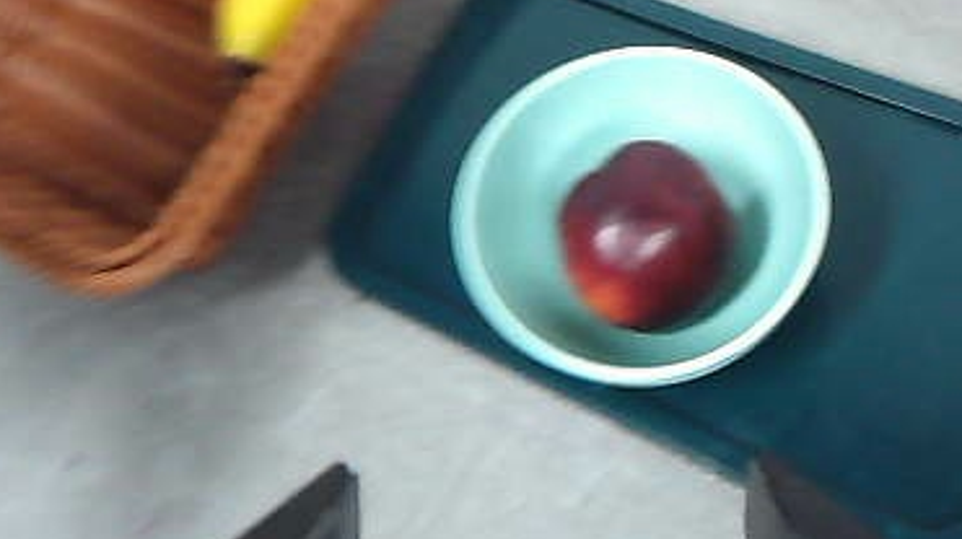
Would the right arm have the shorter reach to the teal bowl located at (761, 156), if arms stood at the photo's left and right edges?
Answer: yes
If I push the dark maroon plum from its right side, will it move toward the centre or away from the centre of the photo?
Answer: toward the centre
